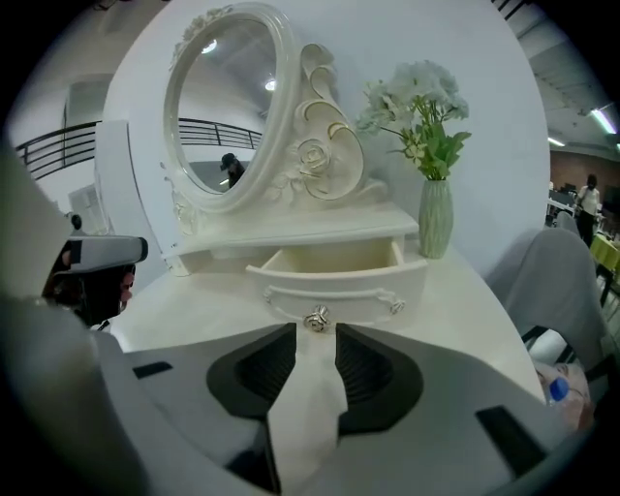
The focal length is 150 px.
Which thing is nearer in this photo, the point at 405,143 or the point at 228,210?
the point at 405,143

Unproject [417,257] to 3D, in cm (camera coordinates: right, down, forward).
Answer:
(18.2, 1.3, 22.3)

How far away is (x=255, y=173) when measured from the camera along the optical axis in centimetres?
27.6

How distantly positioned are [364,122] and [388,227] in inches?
5.17

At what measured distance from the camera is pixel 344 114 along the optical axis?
0.631 feet

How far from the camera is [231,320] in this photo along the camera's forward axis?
200 mm

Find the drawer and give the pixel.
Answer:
(333,275)

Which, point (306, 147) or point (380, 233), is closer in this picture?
point (380, 233)

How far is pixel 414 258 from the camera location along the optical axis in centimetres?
22.3

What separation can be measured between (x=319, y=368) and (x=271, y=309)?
0.369 feet

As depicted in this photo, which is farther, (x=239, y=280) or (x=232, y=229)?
(x=232, y=229)

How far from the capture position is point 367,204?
251 millimetres

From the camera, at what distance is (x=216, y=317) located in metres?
0.21

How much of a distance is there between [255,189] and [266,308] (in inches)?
9.71

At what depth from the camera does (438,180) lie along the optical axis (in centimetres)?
15.7

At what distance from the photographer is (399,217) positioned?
6.37 inches

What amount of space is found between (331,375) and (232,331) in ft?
0.49

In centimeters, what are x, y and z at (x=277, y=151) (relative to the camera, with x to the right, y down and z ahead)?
(-6.6, -18.8, 24.6)
